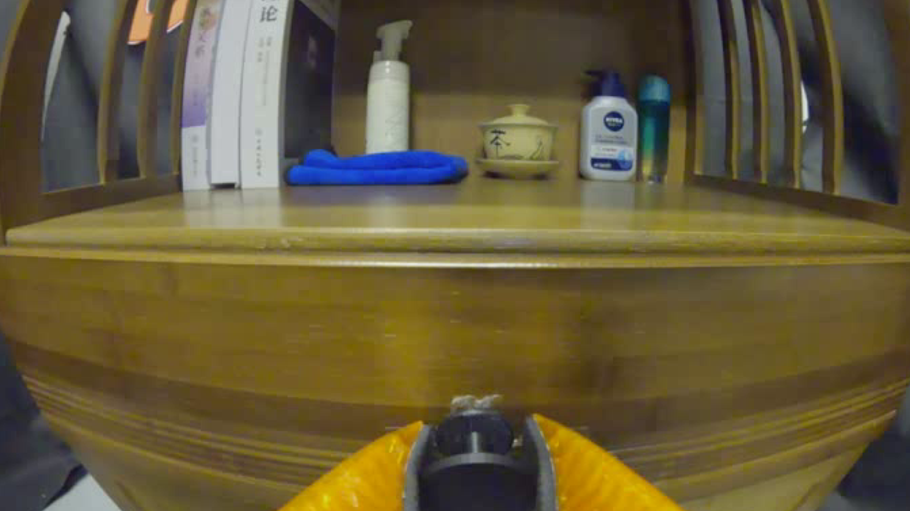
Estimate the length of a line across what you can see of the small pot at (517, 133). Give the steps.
Real size ≈ 7.0 cm
Edge pixels: (481, 131), (555, 133)
Size in the image = √((555 − 481)² + (133 − 131)²) = 74 px
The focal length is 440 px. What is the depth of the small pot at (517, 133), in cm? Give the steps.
Distance = focal length × real size / size in the image = 440 × 7.0 / 74 = 41.6 cm
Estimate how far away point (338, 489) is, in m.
0.090
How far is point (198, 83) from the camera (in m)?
0.292
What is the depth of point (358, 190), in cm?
29.1
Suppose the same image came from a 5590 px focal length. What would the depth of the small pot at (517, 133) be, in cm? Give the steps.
Distance = focal length × real size / size in the image = 5590 × 7.0 / 74 = 528.8 cm
